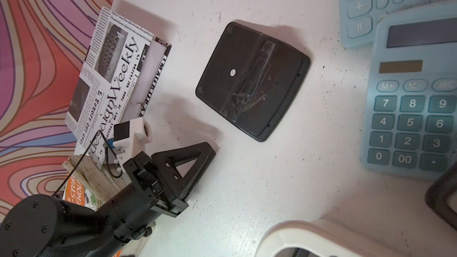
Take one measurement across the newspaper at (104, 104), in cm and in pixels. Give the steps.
Physical size ≈ 24.2 cm
Edges: (87, 148), (137, 25)
Apparent size = √((137 - 87)² + (148 - 25)²) = 133 px
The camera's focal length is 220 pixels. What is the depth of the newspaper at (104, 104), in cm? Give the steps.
Distance from the camera = focal length · physical size / apparent size = 220 · 24.2 / 133 = 40.0 cm
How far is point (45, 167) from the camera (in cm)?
54.3
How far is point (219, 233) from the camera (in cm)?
33.1
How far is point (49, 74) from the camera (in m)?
0.48
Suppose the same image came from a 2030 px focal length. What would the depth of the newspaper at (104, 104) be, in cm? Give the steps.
Distance from the camera = focal length · physical size / apparent size = 2030 · 24.2 / 133 = 369.4 cm
